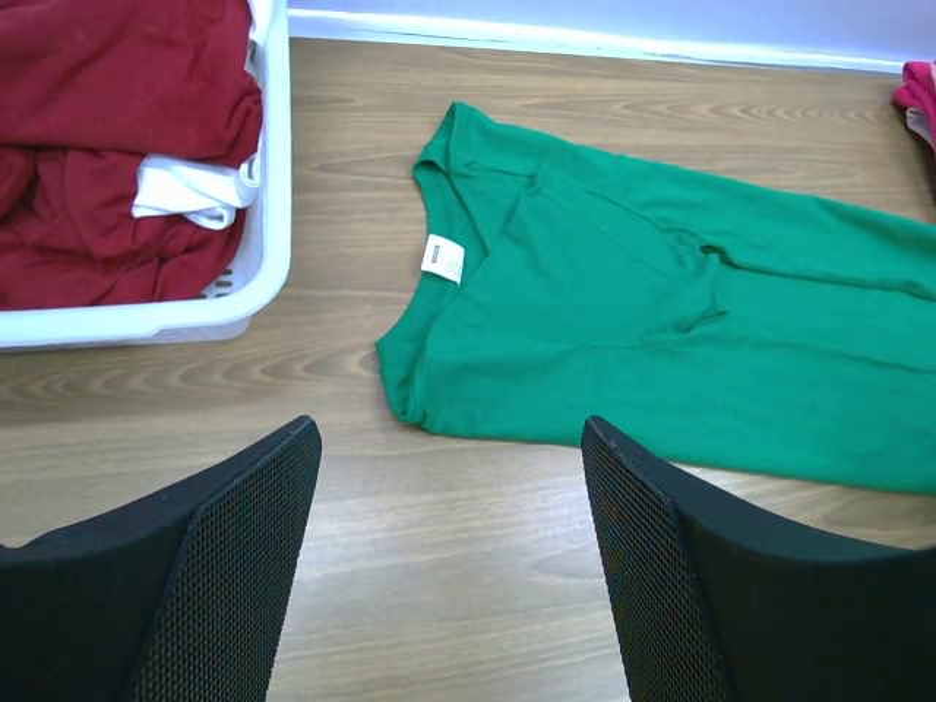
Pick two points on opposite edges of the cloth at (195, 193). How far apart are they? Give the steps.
Real span ~ 3.7 cm
Edges: (195, 222), (196, 162)
Span in the image = sqrt((196 - 195)**2 + (222 - 162)**2) = 60 px
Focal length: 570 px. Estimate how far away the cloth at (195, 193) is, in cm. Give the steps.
Distance = focal length * real span / span in the image = 570 * 3.7 / 60 = 35.1 cm
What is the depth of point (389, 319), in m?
0.405
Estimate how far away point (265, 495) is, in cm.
11.3
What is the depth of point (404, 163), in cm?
46.2
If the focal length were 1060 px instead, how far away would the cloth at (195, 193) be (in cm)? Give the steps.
Distance = focal length * real span / span in the image = 1060 * 3.7 / 60 = 65.4 cm
